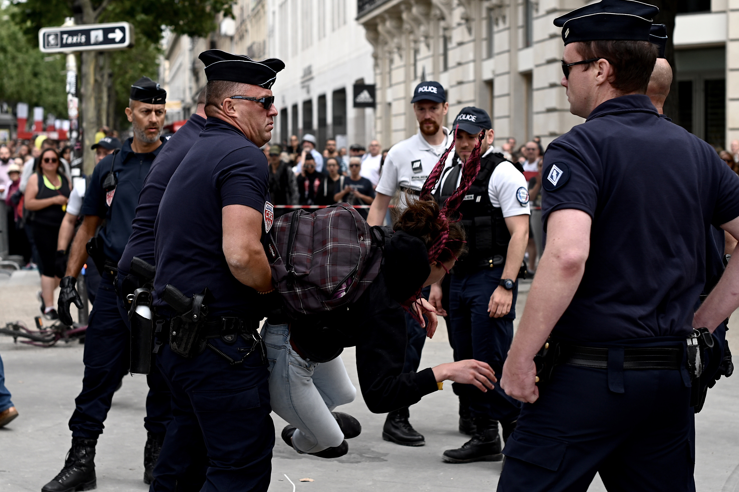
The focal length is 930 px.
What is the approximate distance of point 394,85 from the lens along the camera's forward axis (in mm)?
30223

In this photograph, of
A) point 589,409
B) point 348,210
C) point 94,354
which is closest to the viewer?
point 589,409

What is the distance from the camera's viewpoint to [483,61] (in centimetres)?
2311

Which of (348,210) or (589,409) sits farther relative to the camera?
(348,210)

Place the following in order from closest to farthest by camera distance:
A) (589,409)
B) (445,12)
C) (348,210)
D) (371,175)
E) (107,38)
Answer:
1. (589,409)
2. (348,210)
3. (107,38)
4. (371,175)
5. (445,12)

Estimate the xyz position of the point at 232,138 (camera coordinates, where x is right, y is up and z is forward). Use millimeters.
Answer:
(-474, 371, 3234)

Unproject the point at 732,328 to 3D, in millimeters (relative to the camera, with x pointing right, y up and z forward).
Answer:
(3720, -846, 9599)

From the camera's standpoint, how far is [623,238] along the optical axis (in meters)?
2.63

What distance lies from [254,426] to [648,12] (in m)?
1.84

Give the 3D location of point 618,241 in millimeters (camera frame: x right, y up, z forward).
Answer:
(697, 13, 2625)

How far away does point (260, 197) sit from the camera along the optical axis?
10.4ft

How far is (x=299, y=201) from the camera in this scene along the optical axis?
15.5 meters

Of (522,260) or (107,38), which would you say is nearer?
(522,260)

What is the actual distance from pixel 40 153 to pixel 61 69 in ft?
234

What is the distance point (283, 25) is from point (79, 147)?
42.5 metres

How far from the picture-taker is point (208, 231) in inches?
126

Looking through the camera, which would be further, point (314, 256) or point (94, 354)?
point (94, 354)

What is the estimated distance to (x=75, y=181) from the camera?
7.96m

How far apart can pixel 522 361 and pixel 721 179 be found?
2.70ft

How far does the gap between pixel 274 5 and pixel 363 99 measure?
31493 millimetres

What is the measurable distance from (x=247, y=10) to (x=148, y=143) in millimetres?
65278

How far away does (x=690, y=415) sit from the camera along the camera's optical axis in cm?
281

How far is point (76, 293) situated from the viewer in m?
5.33
